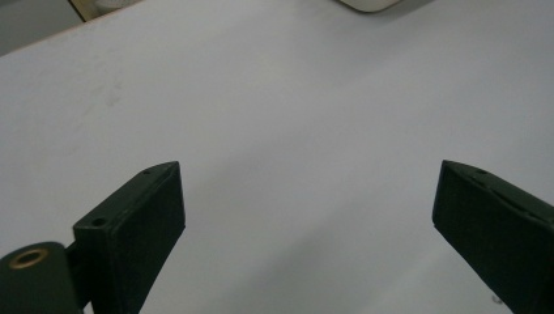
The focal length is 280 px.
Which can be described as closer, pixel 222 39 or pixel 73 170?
pixel 73 170

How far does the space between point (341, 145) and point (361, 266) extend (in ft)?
0.252

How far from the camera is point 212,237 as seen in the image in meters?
0.162

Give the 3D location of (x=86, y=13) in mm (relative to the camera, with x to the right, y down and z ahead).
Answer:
(-772, -581, 1139)

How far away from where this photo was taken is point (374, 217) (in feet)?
0.510

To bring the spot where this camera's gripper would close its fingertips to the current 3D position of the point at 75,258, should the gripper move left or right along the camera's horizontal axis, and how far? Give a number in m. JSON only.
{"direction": "left", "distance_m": 0.054}

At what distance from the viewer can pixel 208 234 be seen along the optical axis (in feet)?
0.536

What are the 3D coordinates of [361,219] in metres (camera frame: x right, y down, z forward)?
(0.046, 0.034, 0.156)

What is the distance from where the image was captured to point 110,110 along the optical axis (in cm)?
24.4

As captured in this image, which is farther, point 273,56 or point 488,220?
point 273,56

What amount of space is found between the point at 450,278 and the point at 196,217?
137mm

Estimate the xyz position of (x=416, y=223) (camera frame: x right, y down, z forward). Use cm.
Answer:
(7.4, 3.5, 15.1)

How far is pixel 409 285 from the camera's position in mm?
134

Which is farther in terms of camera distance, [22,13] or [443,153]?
[22,13]

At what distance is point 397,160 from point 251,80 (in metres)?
0.135

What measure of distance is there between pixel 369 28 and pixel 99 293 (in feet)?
0.913

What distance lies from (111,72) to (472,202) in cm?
31.1

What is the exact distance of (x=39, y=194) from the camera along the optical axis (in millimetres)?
199

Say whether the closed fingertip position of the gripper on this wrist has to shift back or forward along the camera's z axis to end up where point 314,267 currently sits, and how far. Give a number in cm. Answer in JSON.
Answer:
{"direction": "forward", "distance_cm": 3.1}

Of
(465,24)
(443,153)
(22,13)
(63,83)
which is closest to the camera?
(443,153)

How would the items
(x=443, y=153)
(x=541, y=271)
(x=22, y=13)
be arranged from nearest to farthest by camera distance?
1. (x=541, y=271)
2. (x=443, y=153)
3. (x=22, y=13)

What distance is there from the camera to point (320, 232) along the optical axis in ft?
0.509

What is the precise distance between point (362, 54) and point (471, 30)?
0.094 metres

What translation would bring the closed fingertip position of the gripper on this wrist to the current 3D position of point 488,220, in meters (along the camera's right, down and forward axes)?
(0.046, 0.009, -0.039)

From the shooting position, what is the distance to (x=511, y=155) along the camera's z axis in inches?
6.53

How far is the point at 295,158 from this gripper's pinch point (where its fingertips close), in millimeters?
73

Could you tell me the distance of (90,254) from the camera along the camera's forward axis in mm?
61
